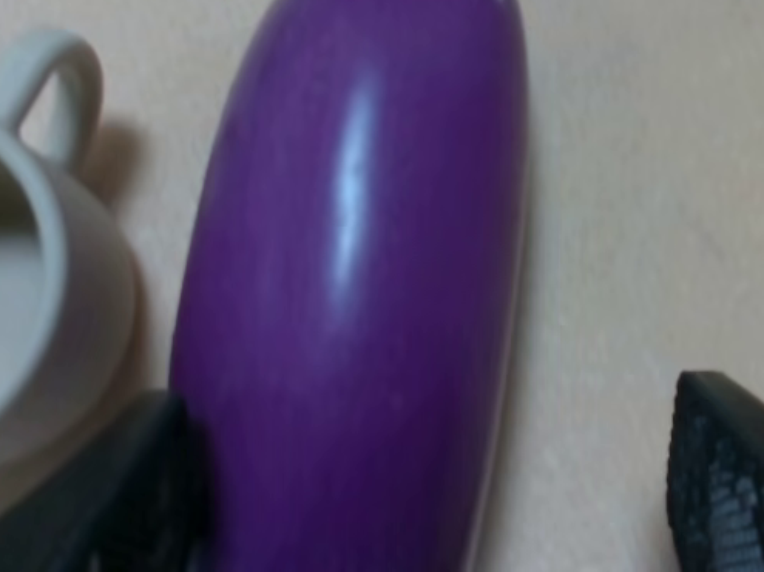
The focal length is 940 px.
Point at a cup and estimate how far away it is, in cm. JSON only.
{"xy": [27, 275], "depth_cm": 16.7}
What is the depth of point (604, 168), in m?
0.172
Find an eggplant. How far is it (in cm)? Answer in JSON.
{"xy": [344, 324], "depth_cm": 11.0}
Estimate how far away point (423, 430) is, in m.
0.112
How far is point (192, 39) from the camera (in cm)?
17.9
